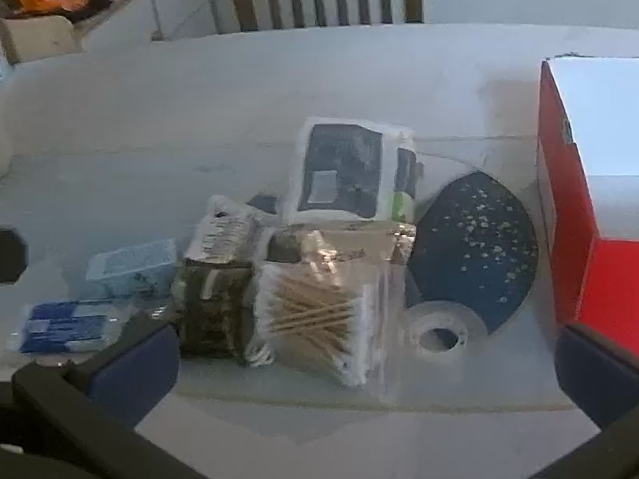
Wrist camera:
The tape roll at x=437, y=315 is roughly 5 centimetres across.
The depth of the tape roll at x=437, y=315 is 33 centimetres.
